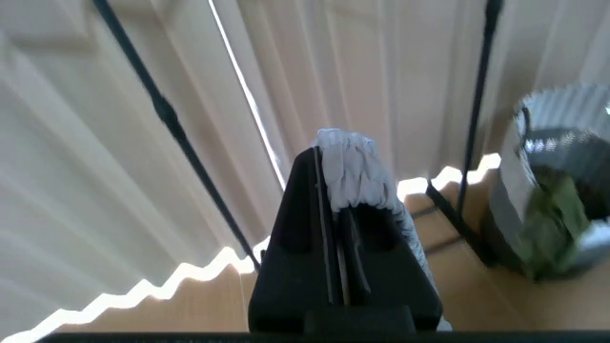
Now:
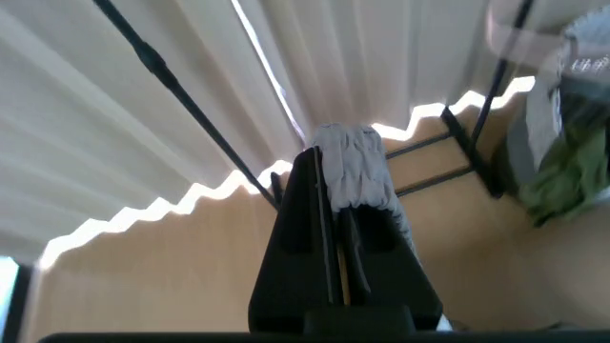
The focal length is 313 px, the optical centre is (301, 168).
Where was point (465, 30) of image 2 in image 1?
[435, 110]
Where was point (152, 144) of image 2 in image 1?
[145, 213]
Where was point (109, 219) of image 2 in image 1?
[81, 308]
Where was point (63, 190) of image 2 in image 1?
[37, 266]
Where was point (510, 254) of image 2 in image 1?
[518, 324]
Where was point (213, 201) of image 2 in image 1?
[198, 283]
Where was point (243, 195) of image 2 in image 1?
[231, 276]
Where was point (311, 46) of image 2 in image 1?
[303, 119]
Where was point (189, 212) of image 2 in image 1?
[169, 297]
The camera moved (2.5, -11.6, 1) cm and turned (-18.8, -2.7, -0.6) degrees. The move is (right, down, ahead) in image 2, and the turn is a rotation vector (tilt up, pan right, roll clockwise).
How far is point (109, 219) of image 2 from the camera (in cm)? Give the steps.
In image 1: (81, 308)
Lens distortion: small
Without the rotation = (81, 308) rotated by (18.8, 2.7, 0.6) degrees = (118, 193)
Shift in y = 193 − 219 = -26 px
Pixels from centre = 193 − 168 = 25 px
Depth = (focal length × move down − pixels from centre × move ahead) / shift = (313 × (-11.6) − 25 × 1) / (-26) = (-3630.8 − 25) / (-26) = -3655.8 / (-26) = 140.6 cm
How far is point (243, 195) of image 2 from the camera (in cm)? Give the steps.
In image 1: (231, 276)
Lens distortion: small
Without the rotation = (231, 276) rotated by (18.8, 2.7, 0.6) degrees = (249, 168)
Shift in y = 168 − 195 = -27 px
Pixels from centre = 168 − 168 = 0 px
Depth = (focal length × move down − pixels from centre × move ahead) / shift = (313 × (-11.6) − 0 × 1) / (-27) = (-3630.8 − 0) / (-27) = -3630.8 / (-27) = 134.5 cm
